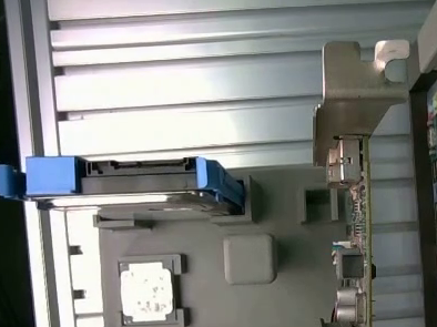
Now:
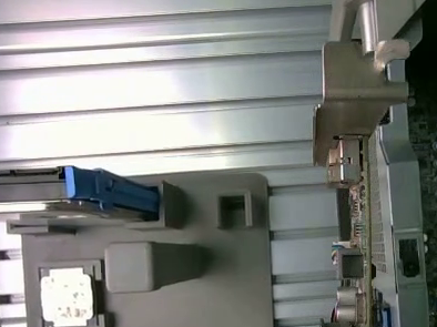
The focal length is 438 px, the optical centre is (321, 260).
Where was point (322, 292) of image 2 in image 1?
[397, 286]
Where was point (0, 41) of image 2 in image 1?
[75, 37]
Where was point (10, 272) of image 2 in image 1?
[84, 267]
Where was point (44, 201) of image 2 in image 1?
[170, 192]
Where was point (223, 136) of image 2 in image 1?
[300, 131]
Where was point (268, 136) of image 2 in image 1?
hidden
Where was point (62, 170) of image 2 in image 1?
[190, 161]
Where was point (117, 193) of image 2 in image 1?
[225, 185]
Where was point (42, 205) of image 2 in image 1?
[164, 197]
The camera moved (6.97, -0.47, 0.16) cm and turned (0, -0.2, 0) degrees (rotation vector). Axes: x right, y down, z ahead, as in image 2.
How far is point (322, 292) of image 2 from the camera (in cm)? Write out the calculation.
Same point in image 1: (397, 286)
Lens distortion: small
Without the rotation = (397, 286) rotated by (0, 0.2, 0) degrees = (399, 286)
Parallax in x = 399 - 322 = 77 px
Pixels from centre = 399 - 321 = 78 px
Depth = (focal length × move right - pixels from centre × move ahead) / parallax = (438 × 6.97 - 78 × 0.16) / 77 = (3052.86 - 12.48) / 77 = 3040.38 / 77 = 39.5 cm
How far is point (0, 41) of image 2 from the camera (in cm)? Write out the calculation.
Same point in image 1: (75, 37)
Lens distortion: too large to triangulate
Estimated depth ≈ 38.5 cm
